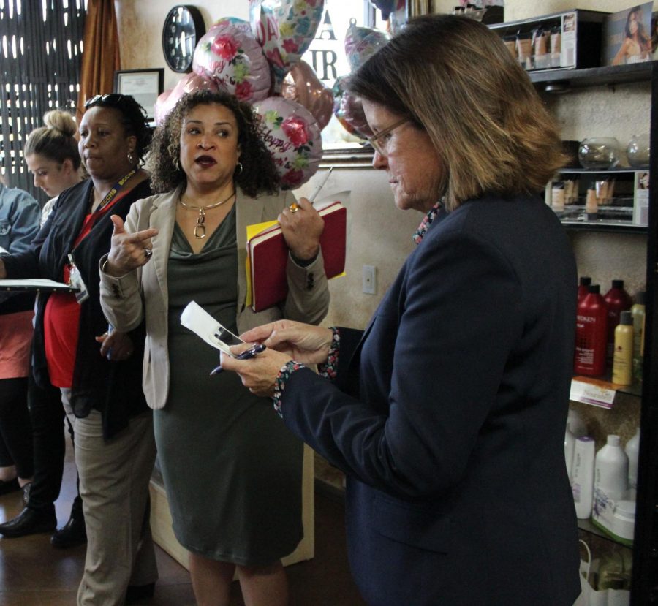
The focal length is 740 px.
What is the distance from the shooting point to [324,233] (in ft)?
6.37

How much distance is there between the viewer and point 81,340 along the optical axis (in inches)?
94.1

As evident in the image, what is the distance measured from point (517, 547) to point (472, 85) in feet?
2.11

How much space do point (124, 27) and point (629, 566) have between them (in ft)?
15.6

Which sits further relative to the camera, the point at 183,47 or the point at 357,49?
the point at 183,47

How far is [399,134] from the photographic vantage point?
1069 millimetres

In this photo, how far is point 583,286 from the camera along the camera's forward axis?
213 centimetres

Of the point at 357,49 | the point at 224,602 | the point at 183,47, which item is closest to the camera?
the point at 224,602

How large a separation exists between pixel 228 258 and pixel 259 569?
2.84 feet

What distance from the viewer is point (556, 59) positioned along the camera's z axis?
6.91 feet

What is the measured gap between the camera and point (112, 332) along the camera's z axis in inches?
87.7

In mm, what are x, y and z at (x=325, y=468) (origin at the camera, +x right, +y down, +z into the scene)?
(-16, 802, 3600)

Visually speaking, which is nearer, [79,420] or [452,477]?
[452,477]

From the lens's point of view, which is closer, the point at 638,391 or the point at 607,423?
the point at 638,391

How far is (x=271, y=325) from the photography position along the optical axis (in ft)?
4.66

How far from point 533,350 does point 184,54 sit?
406 centimetres

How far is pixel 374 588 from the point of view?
116 centimetres

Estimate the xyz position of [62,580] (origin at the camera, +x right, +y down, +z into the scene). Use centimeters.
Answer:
(-100, 104, 279)

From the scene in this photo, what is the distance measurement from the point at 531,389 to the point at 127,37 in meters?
5.01

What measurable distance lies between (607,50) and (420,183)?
1.29 metres

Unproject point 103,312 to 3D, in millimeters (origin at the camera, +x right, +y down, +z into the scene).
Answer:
(-683, 29, 2256)

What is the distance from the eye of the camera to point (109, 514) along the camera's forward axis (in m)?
2.34

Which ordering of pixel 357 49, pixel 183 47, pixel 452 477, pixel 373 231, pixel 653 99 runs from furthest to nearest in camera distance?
pixel 183 47 > pixel 373 231 > pixel 357 49 > pixel 653 99 > pixel 452 477
